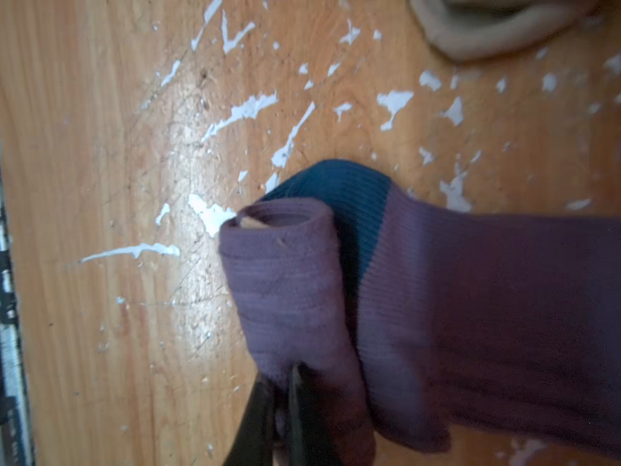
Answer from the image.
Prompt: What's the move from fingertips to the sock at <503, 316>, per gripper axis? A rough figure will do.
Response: 0.09 m right, then 0.01 m up, then 0.01 m forward.

